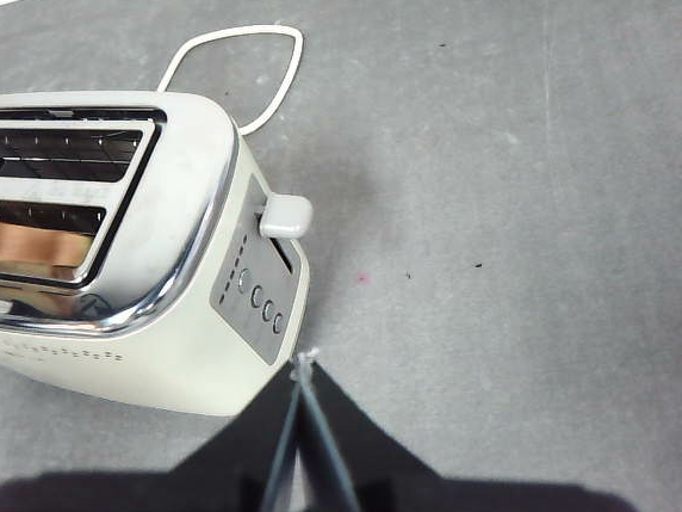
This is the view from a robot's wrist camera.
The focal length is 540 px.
is the button at pixel (256, 297) on the gripper's right side

nope

tcp to the button at pixel (256, 297) along the approach axis, how far
I need it in centimetres. Roughly is fine. Number only.

18

